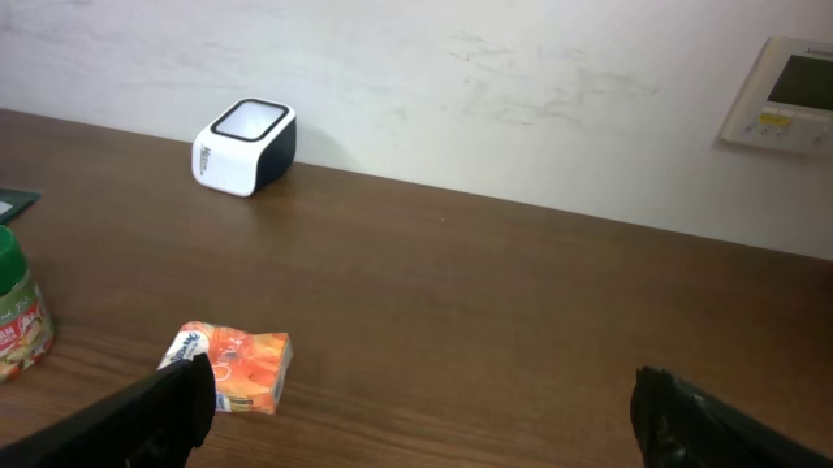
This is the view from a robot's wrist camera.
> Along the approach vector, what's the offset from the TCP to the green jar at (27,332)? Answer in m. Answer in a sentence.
Only counting the approach direction, the green jar at (27,332) is forward of the fingertip plane by 0.143 m.
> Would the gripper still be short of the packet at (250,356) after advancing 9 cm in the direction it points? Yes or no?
Yes
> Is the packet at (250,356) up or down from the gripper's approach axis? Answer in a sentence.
In gripper coordinates, the vertical direction toward the packet at (250,356) is down.
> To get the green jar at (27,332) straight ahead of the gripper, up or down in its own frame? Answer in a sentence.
To aim directly at the green jar at (27,332), the end effector must shift, in its own frame, down.
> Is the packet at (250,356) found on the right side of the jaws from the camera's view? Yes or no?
No
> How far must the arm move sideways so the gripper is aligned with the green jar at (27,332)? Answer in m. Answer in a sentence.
The lateral offset of the green jar at (27,332) from the gripper fingertips is 0.247 m to the left.
